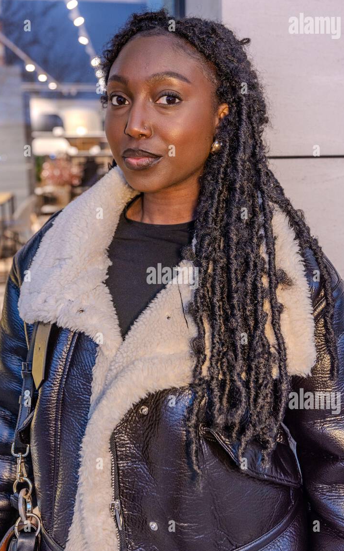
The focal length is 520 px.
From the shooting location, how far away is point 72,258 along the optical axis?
1189 mm

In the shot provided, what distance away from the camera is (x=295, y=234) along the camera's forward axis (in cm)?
111

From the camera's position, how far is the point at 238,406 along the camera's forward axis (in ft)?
3.27

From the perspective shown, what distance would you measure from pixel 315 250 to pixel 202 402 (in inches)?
15.7

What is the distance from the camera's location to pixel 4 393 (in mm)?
1209

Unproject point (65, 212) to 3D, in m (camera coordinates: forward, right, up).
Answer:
(1.27, -0.26, 0.15)

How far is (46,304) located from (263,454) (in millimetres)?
554

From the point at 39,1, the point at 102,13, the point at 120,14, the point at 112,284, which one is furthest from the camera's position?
the point at 39,1

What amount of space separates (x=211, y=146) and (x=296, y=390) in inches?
21.9

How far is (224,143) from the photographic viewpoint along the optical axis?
1.15m

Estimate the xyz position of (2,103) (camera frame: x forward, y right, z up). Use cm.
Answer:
(870, -280, 283)

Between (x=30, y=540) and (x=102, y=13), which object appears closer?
(x=30, y=540)

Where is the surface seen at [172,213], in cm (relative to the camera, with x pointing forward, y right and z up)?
(122, 0, 14)

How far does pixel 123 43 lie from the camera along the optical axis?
1.20 metres

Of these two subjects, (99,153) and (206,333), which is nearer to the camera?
(206,333)

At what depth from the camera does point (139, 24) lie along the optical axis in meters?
1.16

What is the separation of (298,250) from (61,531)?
78 centimetres

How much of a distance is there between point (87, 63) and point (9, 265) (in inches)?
120

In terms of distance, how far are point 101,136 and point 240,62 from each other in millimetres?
10927

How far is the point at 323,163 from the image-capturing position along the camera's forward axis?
1.48 metres

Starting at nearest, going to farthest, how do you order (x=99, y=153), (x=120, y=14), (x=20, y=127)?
(x=120, y=14) → (x=20, y=127) → (x=99, y=153)

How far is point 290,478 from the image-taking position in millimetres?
1066

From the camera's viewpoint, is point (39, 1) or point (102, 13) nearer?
point (102, 13)
